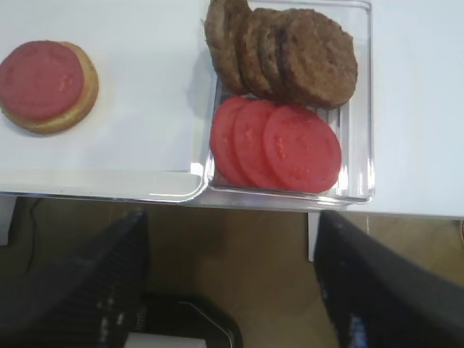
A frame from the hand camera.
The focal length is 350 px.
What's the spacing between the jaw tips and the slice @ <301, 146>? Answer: ~7.9 inches
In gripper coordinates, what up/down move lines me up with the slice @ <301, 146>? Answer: 1.3 inches down
